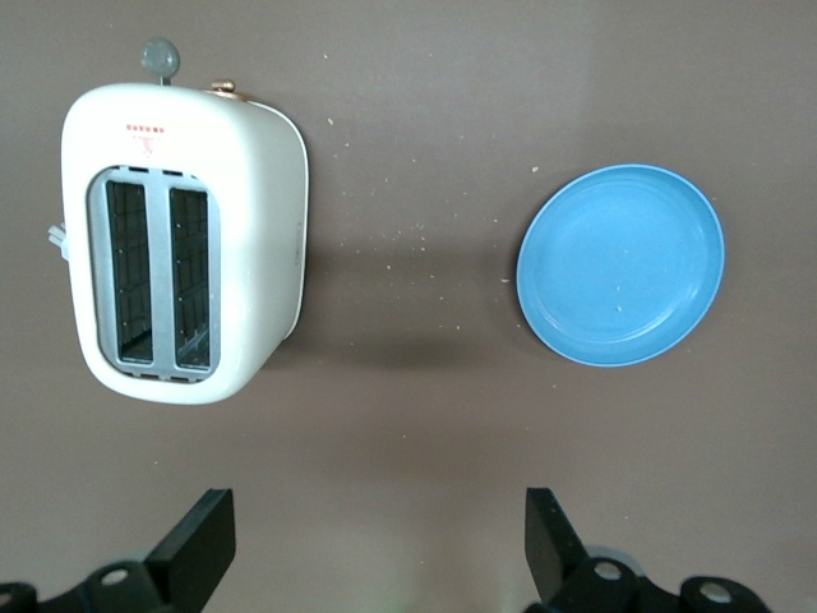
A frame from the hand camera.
width of the blue plate at pixel x=621, y=266?
Options: 66.4 centimeters | 121.4 centimeters | 36.3 centimeters | 19.8 centimeters
19.8 centimeters
Which is farther out, the cream toaster at pixel x=185, y=295 or the blue plate at pixel x=621, y=266?
Options: the blue plate | the cream toaster
the blue plate
